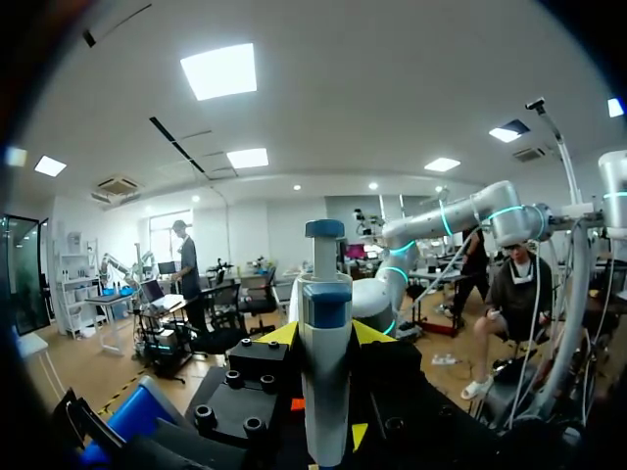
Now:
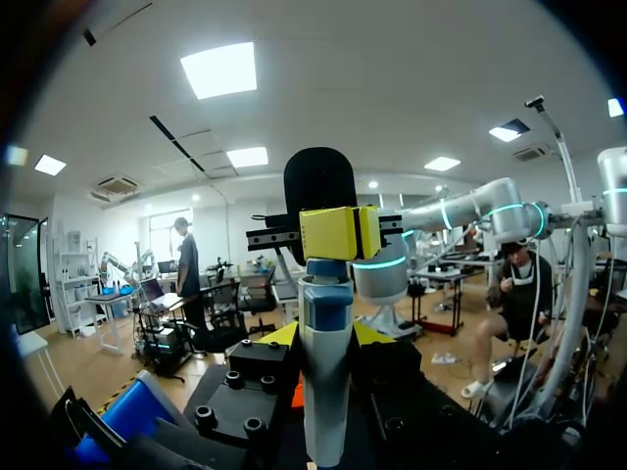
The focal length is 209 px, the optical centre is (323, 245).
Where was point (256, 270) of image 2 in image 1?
[256, 271]
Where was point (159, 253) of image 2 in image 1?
[159, 254]
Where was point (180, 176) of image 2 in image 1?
[180, 177]
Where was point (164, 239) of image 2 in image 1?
[164, 240]
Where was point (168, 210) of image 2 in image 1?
[168, 211]
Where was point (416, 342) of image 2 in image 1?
[417, 343]
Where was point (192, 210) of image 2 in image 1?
[192, 211]
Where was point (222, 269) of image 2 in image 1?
[223, 270]
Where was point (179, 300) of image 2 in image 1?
[180, 301]
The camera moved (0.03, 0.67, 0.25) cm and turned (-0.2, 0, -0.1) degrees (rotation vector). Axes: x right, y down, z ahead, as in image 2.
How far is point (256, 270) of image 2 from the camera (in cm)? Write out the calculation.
In image 1: (256, 271)
Lens distortion: small
Without the rotation = (256, 271) rotated by (0.2, 0, 0.1) degrees = (256, 270)
Disparity in x = 256 - 256 = 0 px, too small to triangulate
Estimated depth ≈ 392.8 cm
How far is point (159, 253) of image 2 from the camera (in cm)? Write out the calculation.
In image 1: (159, 254)
Lens distortion: too large to triangulate
Estimated depth ≈ 449.5 cm
